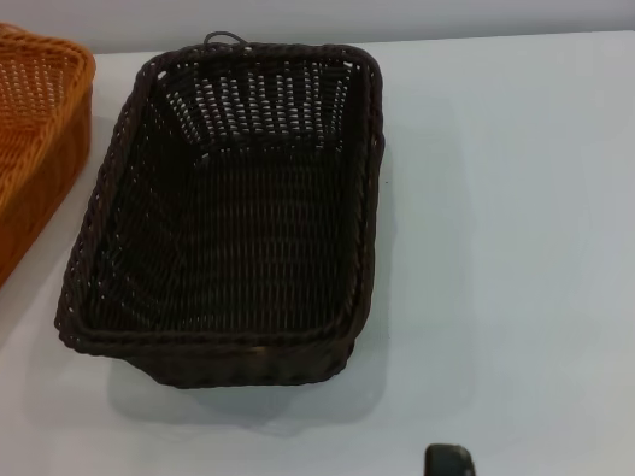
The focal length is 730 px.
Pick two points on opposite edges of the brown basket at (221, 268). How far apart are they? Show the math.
True size ≈ 18.9 cm
Edges: (89, 203), (373, 224)
Size in pixels = √((373 - 89)² + (224 - 203)²) = 285 px
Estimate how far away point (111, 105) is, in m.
0.675
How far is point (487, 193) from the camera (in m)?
0.566
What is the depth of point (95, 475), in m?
0.448
